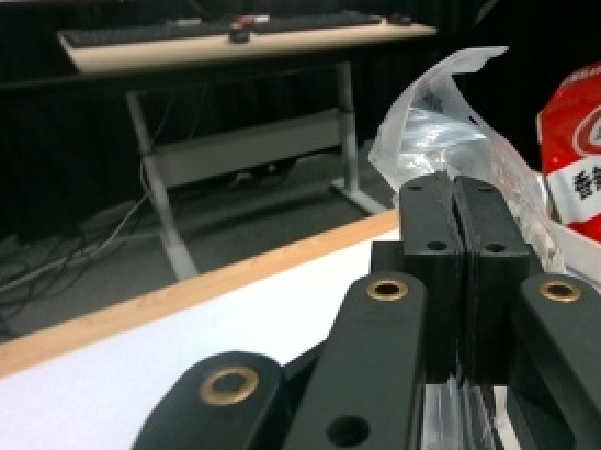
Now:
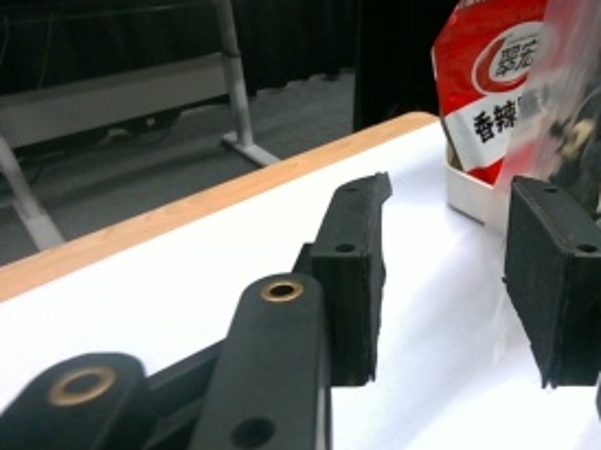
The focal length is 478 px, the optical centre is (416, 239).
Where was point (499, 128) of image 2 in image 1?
[597, 186]
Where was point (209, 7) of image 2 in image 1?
[330, 70]
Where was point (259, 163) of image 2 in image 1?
[363, 209]
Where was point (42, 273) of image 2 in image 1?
[208, 291]
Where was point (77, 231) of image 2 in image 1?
[209, 261]
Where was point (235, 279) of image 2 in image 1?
hidden
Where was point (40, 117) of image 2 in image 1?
[189, 163]
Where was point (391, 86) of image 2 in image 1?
hidden
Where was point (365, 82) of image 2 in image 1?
hidden
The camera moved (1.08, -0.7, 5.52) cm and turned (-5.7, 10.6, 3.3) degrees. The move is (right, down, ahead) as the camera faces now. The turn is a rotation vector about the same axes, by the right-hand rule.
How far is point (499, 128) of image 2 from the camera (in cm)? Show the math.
Match in image 1: (597, 186)
Lens distortion: small
Without the rotation = (597, 186) rotated by (5.7, -10.6, -3.3) degrees = (499, 133)
Disparity in y = 133 − 128 = 5 px, too small to triangulate
Depth by eye ≈ 45.0 cm
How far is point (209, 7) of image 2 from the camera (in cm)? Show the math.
Match in image 1: (330, 70)
Lens distortion: small
Without the rotation = (330, 70) rotated by (5.7, -10.6, -3.3) degrees = (216, 11)
Disparity in x = 216 − 209 = 7 px, too small to triangulate
Depth by eye ≈ 200.9 cm
